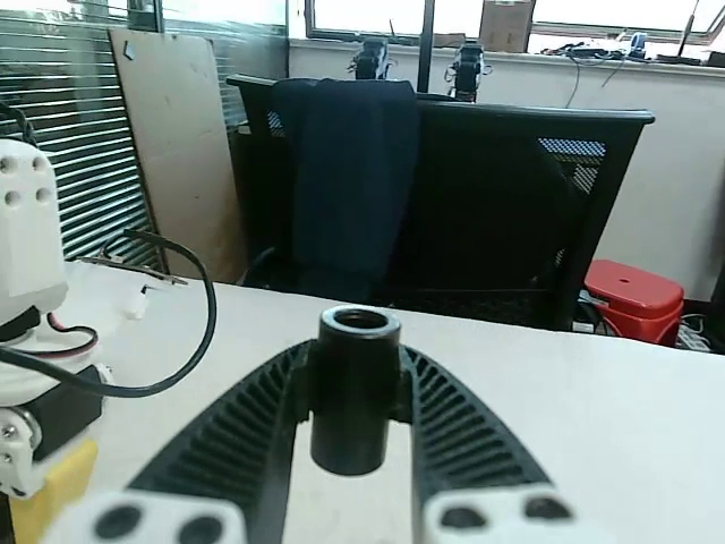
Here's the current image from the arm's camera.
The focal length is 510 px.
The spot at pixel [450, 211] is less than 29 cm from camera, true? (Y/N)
N
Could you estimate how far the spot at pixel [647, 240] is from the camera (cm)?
Roughly 238.7 cm from the viewpoint.
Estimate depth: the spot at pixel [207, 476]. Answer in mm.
Somewhere near 84 mm.
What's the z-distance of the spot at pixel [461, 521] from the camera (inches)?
Roughly 2.9 in from the viewpoint.
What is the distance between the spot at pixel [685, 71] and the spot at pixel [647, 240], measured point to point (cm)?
My estimate is 73.6 cm.
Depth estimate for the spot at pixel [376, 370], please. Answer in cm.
The depth is 12.4 cm.
